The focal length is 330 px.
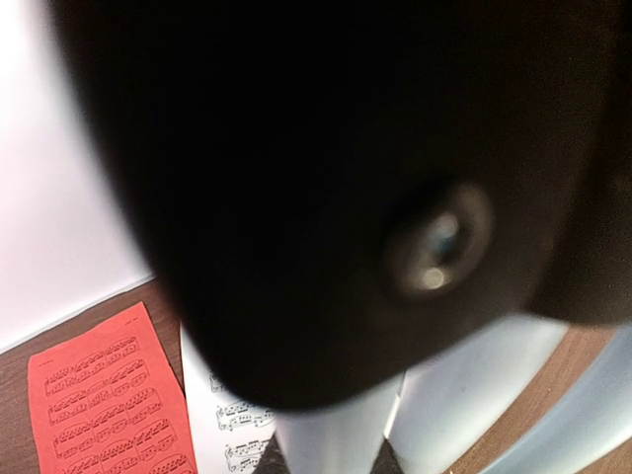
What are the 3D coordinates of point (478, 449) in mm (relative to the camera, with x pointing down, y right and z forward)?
(195, 148, 255)

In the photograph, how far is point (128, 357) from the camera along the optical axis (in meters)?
0.351

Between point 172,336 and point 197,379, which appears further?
point 172,336

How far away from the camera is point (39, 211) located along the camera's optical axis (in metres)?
0.341

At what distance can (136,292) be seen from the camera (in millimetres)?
448

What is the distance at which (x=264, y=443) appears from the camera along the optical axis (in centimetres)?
27.7

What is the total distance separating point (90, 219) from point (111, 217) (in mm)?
32

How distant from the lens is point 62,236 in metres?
0.376

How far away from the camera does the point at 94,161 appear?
366mm

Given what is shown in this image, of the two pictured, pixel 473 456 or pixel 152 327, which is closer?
pixel 473 456

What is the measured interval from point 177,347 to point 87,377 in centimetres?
13.3

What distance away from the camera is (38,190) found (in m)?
0.328

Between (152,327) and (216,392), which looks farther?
(152,327)

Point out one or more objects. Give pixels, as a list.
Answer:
- black hub [346, 178]

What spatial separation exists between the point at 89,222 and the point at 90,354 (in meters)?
0.185

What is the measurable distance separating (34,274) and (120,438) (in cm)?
28.9

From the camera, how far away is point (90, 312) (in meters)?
0.414

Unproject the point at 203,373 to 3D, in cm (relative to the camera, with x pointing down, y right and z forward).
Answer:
(14.3, -13.5, 33.9)
